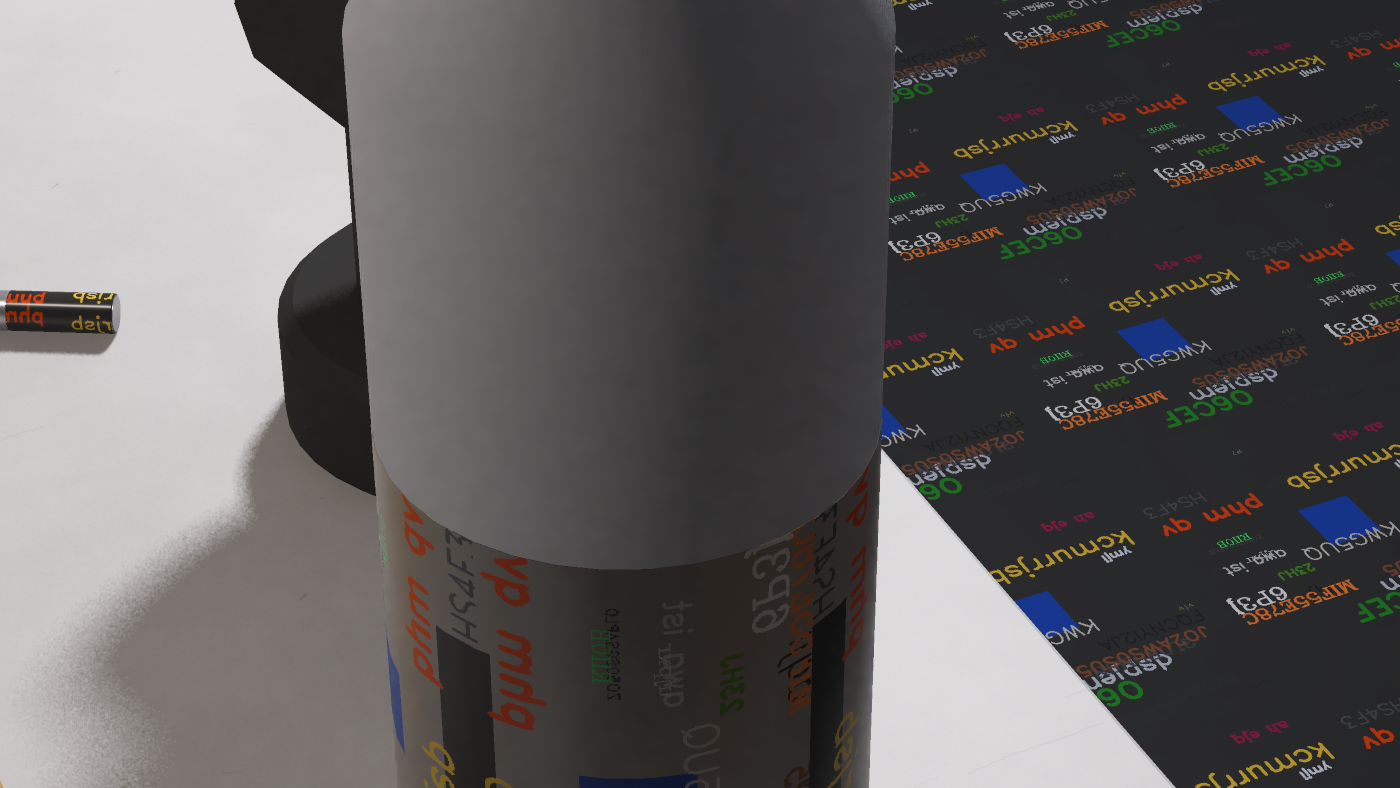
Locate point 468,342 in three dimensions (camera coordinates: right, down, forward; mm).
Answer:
(-36, -8, 530)

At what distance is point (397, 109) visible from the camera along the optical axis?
1.689ft

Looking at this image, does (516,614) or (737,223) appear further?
(516,614)

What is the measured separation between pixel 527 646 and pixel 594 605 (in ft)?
0.053

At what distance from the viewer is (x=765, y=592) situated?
56.0 centimetres

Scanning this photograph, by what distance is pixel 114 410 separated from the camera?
2.773ft

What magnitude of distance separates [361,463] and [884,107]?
0.989 ft

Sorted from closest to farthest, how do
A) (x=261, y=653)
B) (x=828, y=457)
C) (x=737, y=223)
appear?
(x=737, y=223) → (x=828, y=457) → (x=261, y=653)

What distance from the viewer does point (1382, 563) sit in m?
2.204

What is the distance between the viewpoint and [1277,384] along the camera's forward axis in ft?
7.757

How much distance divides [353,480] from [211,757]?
0.312ft

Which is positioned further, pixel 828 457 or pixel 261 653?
pixel 261 653

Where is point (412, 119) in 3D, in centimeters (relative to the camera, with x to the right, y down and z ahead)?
(-4.4, -4.2, 51.3)

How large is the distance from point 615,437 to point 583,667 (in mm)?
48

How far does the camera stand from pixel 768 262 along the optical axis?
1.709 feet

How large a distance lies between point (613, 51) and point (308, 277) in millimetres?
341

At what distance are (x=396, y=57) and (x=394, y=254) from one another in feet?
0.113

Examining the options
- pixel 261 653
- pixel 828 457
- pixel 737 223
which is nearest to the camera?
pixel 737 223

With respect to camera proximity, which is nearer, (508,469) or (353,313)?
(508,469)

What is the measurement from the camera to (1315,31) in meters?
2.760

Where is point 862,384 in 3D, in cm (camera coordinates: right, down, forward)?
(2.7, -0.2, 55.7)

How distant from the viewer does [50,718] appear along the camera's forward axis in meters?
0.752

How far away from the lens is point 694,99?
0.503m
